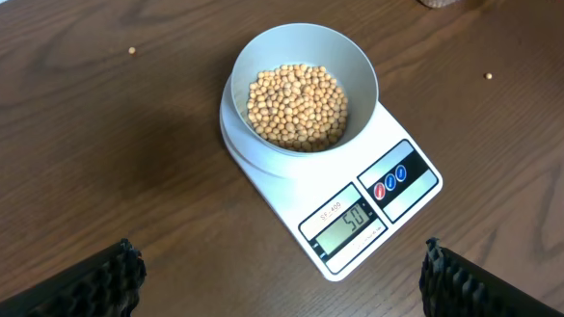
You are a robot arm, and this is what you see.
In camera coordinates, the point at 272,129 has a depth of 10.8 inches.
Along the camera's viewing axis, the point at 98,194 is 11.7 inches out.
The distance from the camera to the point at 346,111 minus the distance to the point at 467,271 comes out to 8.3 inches.
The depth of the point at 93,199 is 11.7 inches.
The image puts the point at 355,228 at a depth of 11.2 inches.
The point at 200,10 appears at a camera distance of 14.4 inches.
